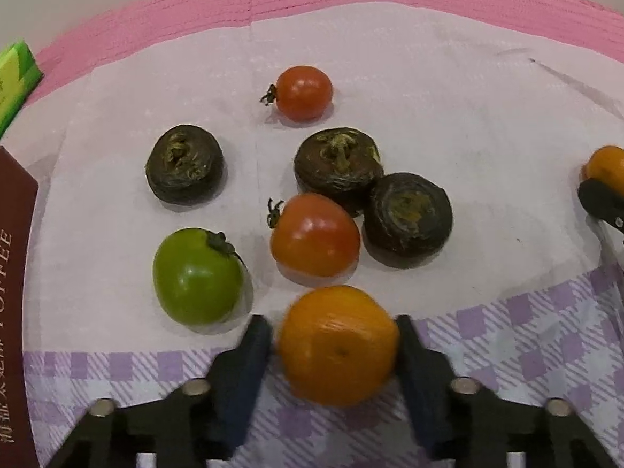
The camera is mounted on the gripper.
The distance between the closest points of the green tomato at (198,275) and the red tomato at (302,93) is 0.081 meters.
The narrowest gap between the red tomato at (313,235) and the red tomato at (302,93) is 0.063 meters.
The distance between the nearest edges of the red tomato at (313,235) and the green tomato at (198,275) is 0.012 meters.
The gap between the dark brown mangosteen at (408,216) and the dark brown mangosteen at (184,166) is 0.069 meters.
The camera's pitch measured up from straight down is 26 degrees.
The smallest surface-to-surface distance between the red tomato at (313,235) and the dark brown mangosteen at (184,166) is 0.037 meters.
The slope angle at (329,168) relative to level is 15 degrees.
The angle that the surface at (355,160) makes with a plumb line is 79 degrees.
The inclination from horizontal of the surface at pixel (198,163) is 32 degrees.
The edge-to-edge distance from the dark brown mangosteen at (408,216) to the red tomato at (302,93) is 0.059 meters.
